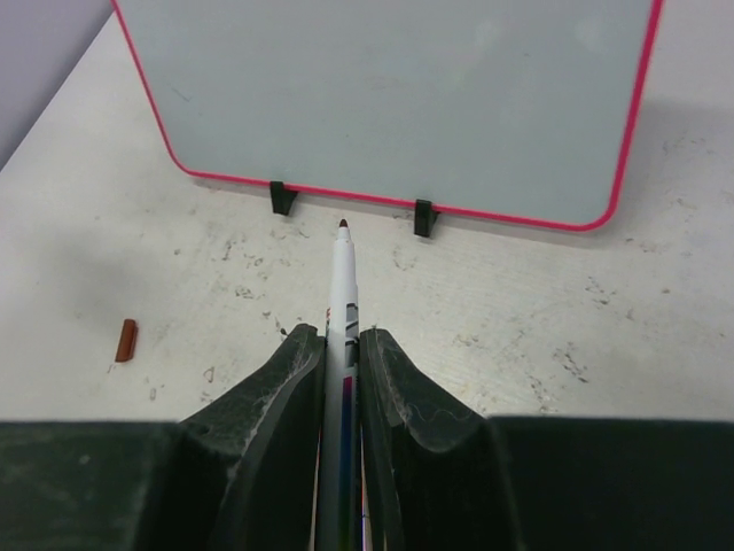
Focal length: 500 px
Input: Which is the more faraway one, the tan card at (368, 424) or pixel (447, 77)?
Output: no tan card visible
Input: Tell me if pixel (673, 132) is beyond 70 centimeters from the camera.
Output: no
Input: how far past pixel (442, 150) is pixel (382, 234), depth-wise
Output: roughly 6.7 centimeters
